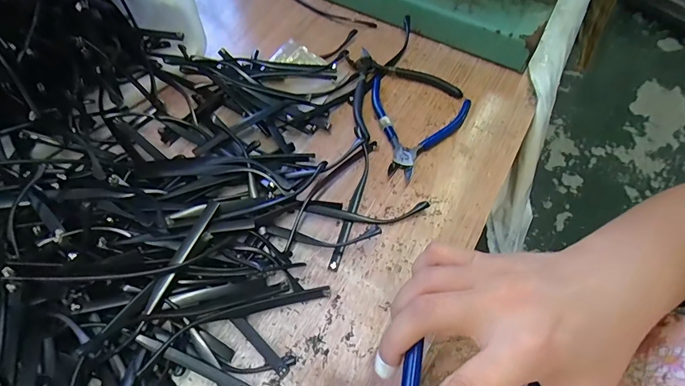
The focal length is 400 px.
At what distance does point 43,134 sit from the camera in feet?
1.14

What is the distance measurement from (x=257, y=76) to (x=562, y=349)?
1.170ft

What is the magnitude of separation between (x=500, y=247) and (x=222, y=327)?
13.15 inches

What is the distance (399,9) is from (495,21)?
0.11m

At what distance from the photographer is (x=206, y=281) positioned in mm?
299

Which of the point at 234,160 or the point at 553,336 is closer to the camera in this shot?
the point at 553,336

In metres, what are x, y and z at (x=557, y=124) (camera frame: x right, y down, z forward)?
(0.752, -0.238, 1.405)

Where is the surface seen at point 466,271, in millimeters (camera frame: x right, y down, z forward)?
(67, 42, 217)

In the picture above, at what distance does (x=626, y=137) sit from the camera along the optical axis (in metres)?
1.40

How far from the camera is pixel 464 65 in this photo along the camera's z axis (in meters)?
0.45

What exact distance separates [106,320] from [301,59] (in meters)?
0.31

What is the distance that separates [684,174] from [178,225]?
1.60 meters

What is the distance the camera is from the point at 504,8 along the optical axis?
0.45 m

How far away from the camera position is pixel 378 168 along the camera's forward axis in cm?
37.9

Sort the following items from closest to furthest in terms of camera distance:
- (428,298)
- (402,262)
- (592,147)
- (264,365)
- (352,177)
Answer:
(428,298), (264,365), (402,262), (352,177), (592,147)

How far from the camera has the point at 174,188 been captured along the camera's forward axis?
330 mm

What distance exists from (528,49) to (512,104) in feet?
0.19

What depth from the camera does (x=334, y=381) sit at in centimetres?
28.4

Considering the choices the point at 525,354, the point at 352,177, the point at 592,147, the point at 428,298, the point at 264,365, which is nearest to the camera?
the point at 525,354

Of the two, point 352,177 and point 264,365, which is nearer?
point 264,365

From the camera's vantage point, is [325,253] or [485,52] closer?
[325,253]

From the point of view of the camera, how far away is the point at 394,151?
38.1 cm

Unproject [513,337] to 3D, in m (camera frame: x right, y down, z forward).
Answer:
(0.078, 0.066, 0.187)
